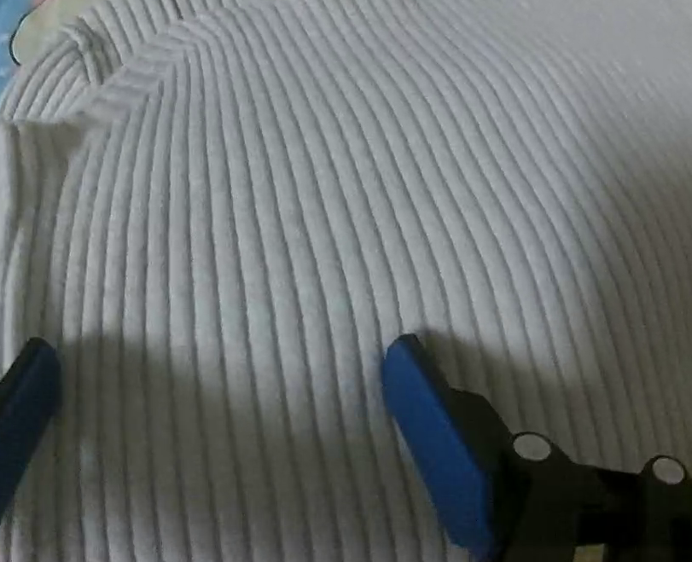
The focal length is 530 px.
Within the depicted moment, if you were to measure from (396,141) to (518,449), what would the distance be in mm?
101

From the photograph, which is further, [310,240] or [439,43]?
[439,43]

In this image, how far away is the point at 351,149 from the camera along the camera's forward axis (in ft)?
0.503

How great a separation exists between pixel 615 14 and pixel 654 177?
4.52 inches

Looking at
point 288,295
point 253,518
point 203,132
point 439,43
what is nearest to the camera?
point 253,518

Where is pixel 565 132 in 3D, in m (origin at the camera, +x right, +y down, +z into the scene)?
(0.075, -0.045, 0.160)

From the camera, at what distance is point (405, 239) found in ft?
0.456

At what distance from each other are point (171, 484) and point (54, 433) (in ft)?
0.098

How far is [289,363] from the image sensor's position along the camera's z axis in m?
0.121

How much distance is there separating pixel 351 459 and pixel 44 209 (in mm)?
107

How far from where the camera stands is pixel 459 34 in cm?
19.4

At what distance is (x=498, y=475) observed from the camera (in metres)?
0.080

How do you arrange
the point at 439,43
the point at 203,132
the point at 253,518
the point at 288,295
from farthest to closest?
the point at 439,43 > the point at 203,132 > the point at 288,295 > the point at 253,518

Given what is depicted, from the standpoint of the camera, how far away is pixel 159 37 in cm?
18.9

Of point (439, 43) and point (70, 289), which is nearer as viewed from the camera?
point (70, 289)

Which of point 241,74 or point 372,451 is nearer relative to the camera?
point 372,451

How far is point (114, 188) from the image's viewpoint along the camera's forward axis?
5.47 inches

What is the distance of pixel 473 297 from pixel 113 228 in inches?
3.81

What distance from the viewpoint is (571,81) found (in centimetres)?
17.3

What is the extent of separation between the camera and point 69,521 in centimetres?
9.7

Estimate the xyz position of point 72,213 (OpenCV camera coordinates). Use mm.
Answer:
(-76, -18, 132)

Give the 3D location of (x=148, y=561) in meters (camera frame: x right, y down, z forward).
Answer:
(-0.038, 0.063, 0.098)

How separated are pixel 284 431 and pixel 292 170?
0.073 meters
